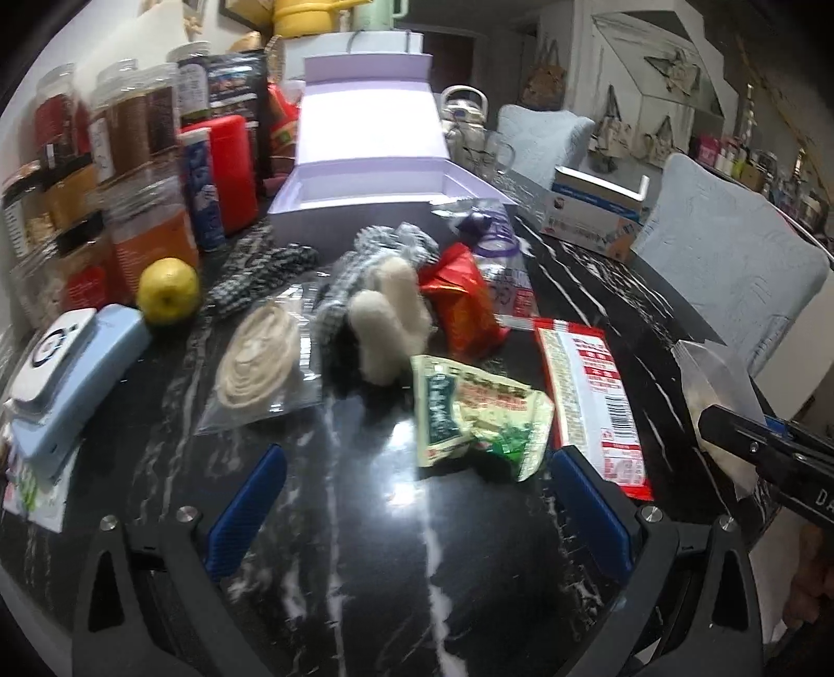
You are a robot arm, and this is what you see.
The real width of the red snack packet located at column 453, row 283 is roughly 3.3 cm.
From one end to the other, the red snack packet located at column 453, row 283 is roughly 6.3 cm.
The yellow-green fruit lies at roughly 17.8 cm from the camera.
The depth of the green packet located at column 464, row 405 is 14.9 cm.
